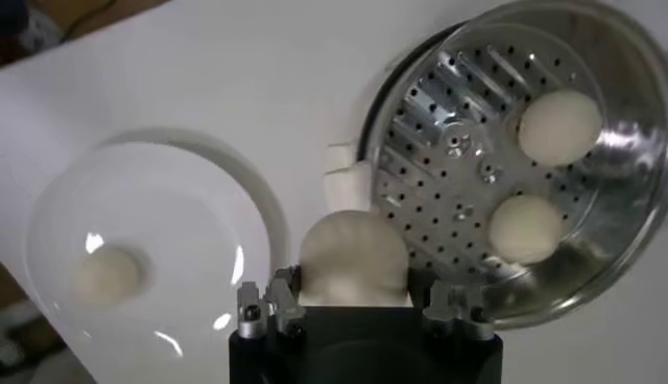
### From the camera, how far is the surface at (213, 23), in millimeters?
~429 millimeters

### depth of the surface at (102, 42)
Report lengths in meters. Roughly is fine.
~0.41 meters

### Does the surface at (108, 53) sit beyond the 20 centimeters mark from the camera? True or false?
True

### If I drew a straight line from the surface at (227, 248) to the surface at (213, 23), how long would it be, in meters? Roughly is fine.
~0.30 meters

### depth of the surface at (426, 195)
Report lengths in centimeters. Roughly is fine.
~37 centimeters

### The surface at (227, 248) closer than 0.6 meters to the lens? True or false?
True

